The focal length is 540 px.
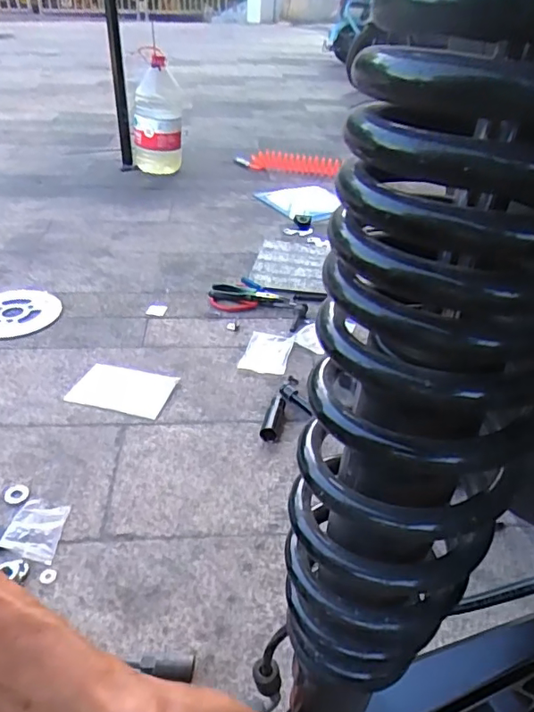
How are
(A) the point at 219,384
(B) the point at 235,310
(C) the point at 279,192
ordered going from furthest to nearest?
(C) the point at 279,192 > (B) the point at 235,310 > (A) the point at 219,384

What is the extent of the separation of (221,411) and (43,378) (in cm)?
29.4

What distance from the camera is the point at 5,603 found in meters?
0.292

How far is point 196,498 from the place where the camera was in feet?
2.182

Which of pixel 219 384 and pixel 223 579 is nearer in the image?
pixel 223 579

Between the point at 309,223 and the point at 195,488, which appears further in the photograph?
the point at 309,223

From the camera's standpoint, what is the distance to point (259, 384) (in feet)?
2.809

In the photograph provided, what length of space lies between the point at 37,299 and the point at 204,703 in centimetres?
88.4

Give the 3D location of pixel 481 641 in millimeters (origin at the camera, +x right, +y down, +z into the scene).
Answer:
(106, 141, 263)

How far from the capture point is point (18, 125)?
1957 millimetres

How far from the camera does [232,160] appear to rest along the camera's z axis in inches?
70.43

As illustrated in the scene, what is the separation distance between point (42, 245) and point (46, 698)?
3.614 ft

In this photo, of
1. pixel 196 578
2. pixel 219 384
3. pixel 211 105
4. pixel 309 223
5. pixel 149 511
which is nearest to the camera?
pixel 196 578

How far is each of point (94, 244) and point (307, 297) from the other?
0.513 metres

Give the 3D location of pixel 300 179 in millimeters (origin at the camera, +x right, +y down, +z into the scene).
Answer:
(108, -566, 1718)

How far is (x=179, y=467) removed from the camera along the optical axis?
0.708 m

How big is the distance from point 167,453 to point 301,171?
4.335 feet

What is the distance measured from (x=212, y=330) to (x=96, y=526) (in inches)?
17.14

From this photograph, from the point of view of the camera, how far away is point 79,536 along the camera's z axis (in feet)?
2.008

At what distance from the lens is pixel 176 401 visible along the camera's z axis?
810 millimetres

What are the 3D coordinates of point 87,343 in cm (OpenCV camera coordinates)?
(-31.0, -2.2, 92.3)

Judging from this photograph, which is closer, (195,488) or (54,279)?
(195,488)

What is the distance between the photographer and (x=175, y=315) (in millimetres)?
1002
